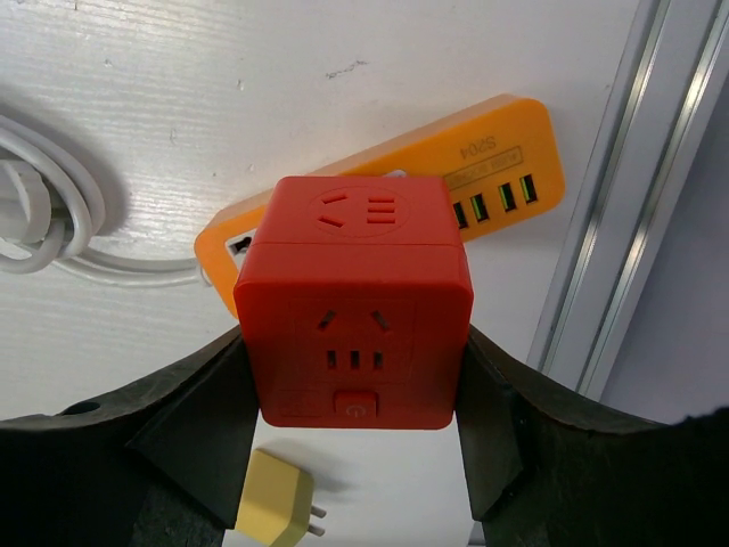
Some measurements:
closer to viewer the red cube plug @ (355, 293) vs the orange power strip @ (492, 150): red cube plug
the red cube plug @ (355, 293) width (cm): 5.8
